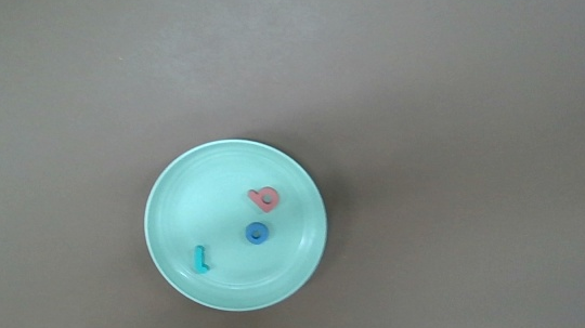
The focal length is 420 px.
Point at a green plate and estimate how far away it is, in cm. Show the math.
Position in the image: (199, 205)
Endpoints: (144, 225), (326, 225)
Size in the image = 326 - 144 = 182 px
Actual size ~ 19.8 cm
Distance from the camera = focal length * actual size / size in the image = 420 * 19.8 / 182 = 45.7 cm
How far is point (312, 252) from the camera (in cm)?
47.1
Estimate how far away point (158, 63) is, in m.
0.437
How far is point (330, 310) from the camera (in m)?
0.514
